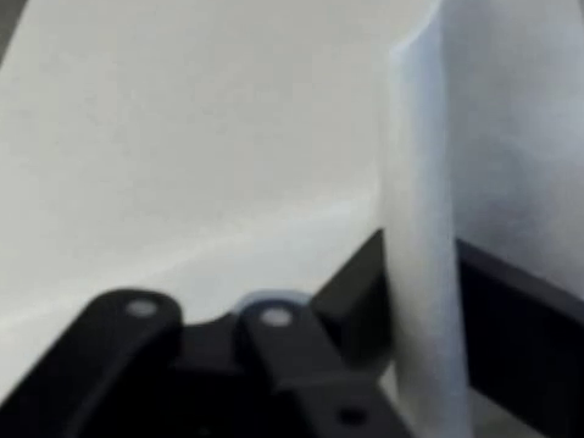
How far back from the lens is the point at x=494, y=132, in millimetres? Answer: 173 mm.
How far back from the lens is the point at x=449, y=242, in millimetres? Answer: 147 mm.
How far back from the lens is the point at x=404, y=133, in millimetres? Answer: 150 mm.
